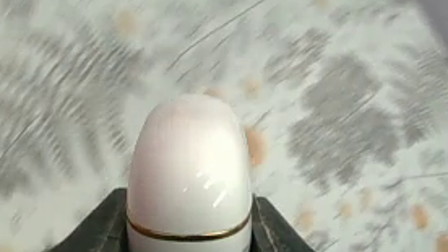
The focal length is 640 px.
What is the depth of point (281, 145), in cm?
47.1
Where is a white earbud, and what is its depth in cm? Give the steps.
Pixel: (189, 194)
Edge pixels: (129, 224), (250, 224)
Size in the image = 250 - 129 = 121 px
Actual size ≈ 2.2 cm
Distance from the camera = focal length × actual size / size in the image = 640 × 2.2 / 121 = 11.6 cm
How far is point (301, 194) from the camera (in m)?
0.464
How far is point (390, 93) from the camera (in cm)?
58.1
